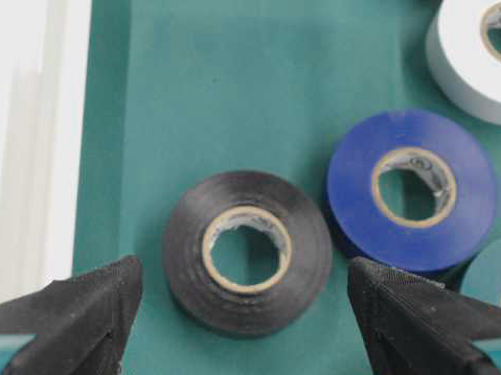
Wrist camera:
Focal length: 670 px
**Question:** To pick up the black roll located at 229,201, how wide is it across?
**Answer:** About 6.9 cm across.

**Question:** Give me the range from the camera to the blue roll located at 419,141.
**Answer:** Around 29.5 cm.

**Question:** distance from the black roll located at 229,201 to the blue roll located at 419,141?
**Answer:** About 9.0 cm, straight-line.

